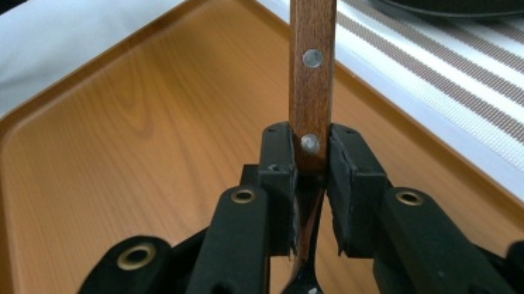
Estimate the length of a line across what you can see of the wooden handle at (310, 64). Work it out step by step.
Physical span ≈ 1.1 cm
Opposite edges: (290, 64), (333, 65)
Apparent span = √((333 - 290)² + (65 - 64)²) = 43 px
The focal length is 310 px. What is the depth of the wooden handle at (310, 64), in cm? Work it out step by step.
Distance = focal length · physical span / apparent span = 310 · 1.1 / 43 = 7.9 cm
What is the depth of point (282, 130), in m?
0.091
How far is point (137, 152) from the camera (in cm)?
23.1
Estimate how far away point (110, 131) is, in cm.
24.8
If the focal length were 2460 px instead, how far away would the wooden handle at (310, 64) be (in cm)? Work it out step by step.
Distance = focal length · physical span / apparent span = 2460 · 1.1 / 43 = 62.9 cm
